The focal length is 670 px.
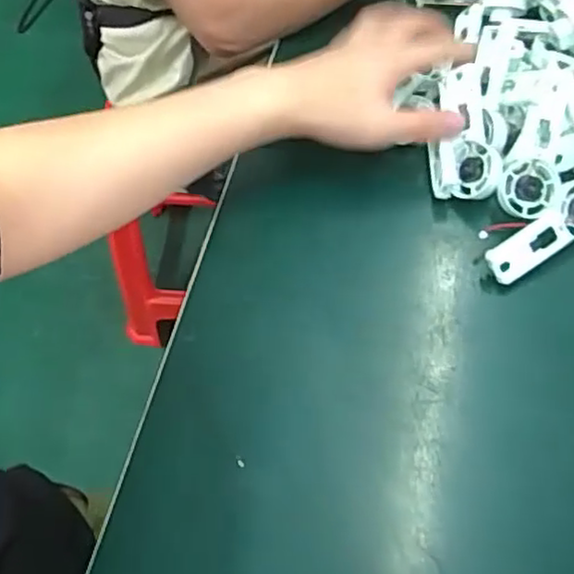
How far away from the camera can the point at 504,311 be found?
0.443 meters

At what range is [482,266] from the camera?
1.491 ft

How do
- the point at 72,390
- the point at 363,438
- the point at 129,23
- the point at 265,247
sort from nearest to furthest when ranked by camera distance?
the point at 363,438, the point at 265,247, the point at 129,23, the point at 72,390

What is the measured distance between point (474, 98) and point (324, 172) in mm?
121

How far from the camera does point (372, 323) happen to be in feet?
1.451

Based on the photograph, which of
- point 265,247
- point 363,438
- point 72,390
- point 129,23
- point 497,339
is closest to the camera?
point 363,438

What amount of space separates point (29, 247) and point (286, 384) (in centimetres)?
18.0

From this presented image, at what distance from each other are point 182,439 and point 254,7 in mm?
363

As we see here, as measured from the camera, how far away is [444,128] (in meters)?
0.470

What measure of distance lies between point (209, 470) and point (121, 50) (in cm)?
54.8

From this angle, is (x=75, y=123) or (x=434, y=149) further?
(x=434, y=149)

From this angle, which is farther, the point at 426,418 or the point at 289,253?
the point at 289,253

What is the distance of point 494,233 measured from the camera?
44.6cm

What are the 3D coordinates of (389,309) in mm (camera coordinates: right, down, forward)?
(69, 15, 448)

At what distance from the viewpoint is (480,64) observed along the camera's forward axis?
18.60 inches

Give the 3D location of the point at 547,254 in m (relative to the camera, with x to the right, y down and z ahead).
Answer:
(0.171, -0.021, 0.439)

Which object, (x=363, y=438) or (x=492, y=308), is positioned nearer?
(x=363, y=438)

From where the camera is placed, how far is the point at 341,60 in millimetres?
465

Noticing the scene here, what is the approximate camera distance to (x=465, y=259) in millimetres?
459

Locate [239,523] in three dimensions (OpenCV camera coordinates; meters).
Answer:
(-0.027, 0.134, 0.381)

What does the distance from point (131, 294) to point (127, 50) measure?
0.533m

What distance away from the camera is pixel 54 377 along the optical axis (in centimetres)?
132.1

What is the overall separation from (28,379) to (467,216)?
3.518ft
